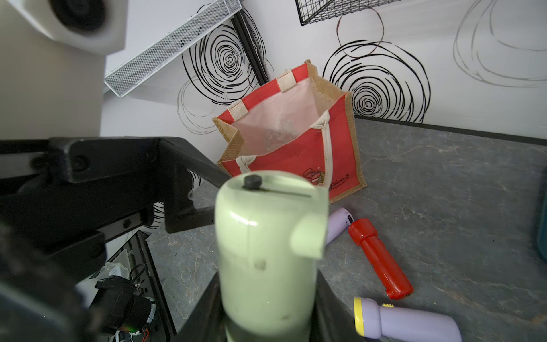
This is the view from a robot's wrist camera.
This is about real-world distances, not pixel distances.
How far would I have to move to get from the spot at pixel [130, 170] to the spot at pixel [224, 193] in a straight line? 3.8 inches.
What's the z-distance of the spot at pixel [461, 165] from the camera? 15.2 inches.
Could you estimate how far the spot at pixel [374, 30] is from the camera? 18.3 inches.
